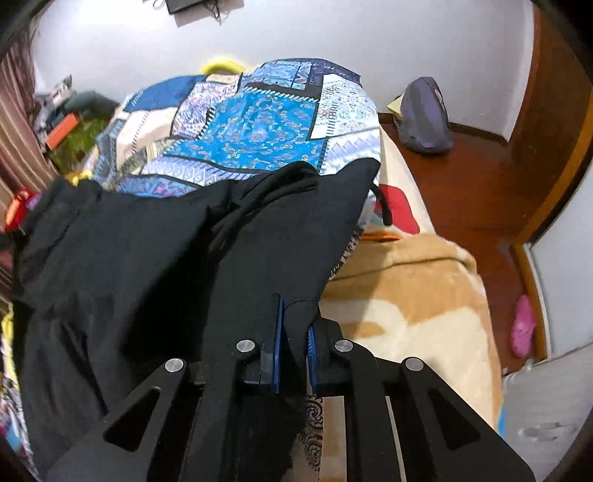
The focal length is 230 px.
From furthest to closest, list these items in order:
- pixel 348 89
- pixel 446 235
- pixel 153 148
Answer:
1. pixel 446 235
2. pixel 348 89
3. pixel 153 148

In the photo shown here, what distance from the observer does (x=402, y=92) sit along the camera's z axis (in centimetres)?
106.5

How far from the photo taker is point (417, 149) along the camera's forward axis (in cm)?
102.1

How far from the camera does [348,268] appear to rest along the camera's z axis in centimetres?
20.2

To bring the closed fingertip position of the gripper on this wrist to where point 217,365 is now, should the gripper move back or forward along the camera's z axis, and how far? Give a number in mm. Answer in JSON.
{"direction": "back", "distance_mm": 66}

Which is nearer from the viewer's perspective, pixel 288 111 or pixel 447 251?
pixel 447 251

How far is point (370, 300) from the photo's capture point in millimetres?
186

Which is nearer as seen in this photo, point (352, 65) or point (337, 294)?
point (337, 294)

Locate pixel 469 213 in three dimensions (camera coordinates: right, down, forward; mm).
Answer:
(845, -149, 814)

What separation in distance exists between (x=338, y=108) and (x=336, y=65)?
28.1 centimetres

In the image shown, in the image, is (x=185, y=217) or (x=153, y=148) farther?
(x=153, y=148)

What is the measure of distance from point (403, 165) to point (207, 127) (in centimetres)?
39.6

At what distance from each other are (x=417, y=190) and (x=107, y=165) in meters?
0.781

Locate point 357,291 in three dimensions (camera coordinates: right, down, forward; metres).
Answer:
(0.060, 0.040, 0.191)

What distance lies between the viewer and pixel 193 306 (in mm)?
149

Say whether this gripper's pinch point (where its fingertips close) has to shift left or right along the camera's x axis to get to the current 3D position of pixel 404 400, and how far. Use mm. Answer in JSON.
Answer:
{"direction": "right", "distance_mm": 34}

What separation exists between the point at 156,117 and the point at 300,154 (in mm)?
441

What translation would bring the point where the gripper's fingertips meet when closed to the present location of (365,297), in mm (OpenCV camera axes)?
(66, 8, 58)

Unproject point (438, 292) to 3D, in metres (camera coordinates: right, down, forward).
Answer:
(0.144, 0.045, 0.182)

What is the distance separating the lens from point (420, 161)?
39.77 inches

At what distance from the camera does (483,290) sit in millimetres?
198

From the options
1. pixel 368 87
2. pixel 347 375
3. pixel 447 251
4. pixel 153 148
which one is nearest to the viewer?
pixel 347 375

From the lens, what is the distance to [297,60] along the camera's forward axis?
50.3cm

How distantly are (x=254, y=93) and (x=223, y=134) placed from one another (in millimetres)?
120

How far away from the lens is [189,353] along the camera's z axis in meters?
0.134

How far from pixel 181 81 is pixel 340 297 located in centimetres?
74.3

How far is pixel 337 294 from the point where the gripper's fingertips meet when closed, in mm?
74
